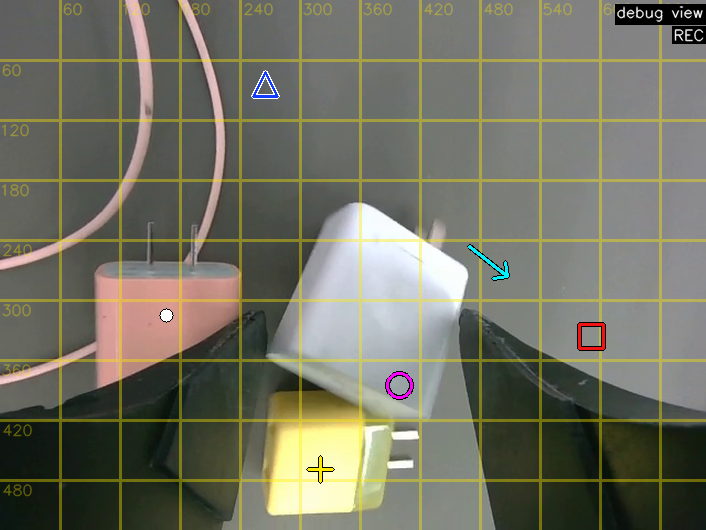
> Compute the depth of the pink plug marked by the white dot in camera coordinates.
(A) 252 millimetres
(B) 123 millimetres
(B) 123 millimetres
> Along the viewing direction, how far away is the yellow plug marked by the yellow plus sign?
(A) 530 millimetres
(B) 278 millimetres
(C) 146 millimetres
(C) 146 millimetres
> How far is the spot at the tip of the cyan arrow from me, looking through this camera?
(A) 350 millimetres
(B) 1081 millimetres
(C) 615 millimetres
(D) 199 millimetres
(D) 199 millimetres
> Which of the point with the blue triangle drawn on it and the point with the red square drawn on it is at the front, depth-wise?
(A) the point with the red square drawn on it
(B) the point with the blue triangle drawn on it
(B) the point with the blue triangle drawn on it
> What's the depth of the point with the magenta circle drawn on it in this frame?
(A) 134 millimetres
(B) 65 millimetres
(A) 134 millimetres
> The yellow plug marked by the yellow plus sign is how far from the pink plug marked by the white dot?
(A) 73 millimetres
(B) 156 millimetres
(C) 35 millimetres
(A) 73 millimetres
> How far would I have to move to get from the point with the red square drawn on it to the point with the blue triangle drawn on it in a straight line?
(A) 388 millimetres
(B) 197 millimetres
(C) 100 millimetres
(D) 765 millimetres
(B) 197 millimetres
